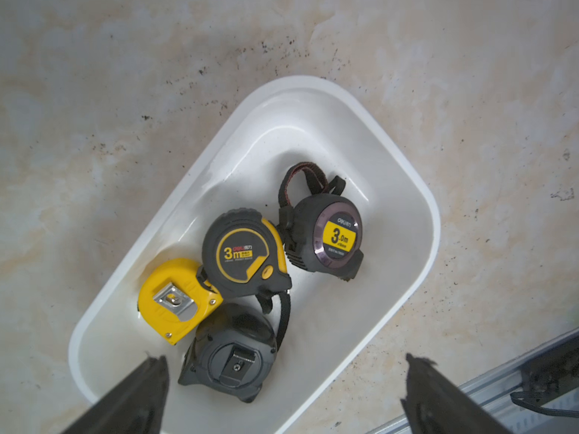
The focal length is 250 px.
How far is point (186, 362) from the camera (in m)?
0.208
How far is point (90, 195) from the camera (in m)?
0.188
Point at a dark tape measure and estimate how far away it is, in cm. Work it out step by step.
Pixel: (321, 227)
Opposite edges: (320, 169), (320, 271)
Size in pixels = 271 - 169 = 102 px
Physical size ≈ 7.7 cm
Distance = focal length × physical size / size in pixels = 250 × 7.7 / 102 = 18.9 cm
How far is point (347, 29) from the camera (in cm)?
18.6
